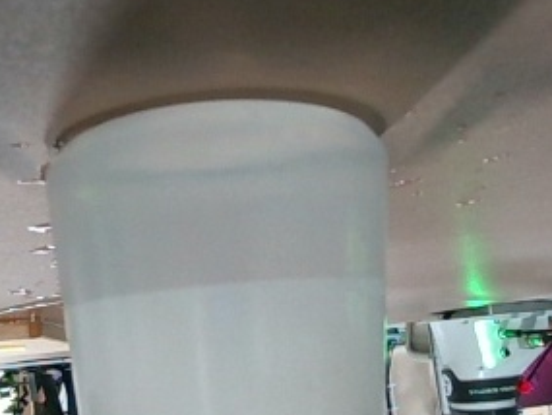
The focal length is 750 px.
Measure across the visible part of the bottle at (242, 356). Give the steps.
Physical span ≈ 6.0 cm
Opposite edges: (72, 356), (382, 356)
Span in pixels = 382 − 72 = 310 px
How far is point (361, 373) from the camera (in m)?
0.14
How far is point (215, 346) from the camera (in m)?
0.13
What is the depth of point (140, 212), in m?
0.13
